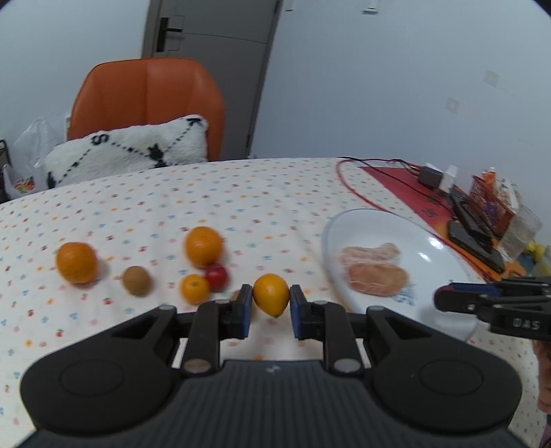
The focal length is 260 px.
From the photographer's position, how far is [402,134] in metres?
0.899

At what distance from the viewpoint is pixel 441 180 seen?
54.9 cm

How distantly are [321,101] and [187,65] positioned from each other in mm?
809

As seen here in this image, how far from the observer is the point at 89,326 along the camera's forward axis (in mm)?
161

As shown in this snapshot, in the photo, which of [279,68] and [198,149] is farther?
[279,68]

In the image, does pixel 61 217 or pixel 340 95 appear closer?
pixel 61 217

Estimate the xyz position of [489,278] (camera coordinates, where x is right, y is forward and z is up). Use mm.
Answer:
(396, 335, -88)

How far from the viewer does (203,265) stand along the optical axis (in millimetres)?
231

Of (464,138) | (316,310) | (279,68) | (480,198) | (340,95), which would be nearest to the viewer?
(316,310)

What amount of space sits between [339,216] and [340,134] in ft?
3.431

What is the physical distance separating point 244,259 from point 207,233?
0.051 m

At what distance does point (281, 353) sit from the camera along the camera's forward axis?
0.621 feet

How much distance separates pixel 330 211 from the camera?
37.5 centimetres

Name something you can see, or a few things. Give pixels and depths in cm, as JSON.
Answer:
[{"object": "white plate", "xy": [441, 269], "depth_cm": 28.6}, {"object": "red fruit", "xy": [217, 276], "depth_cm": 21.7}, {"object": "small yellow-orange fruit", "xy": [271, 295], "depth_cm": 14.3}, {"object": "brown fruit", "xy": [137, 279], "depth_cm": 19.2}]

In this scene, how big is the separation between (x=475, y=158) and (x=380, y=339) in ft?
3.039

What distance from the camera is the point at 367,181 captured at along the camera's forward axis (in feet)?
1.643

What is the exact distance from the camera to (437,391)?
4.3cm

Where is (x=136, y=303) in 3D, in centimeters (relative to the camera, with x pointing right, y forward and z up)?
(-11.8, 19.3, -6.4)
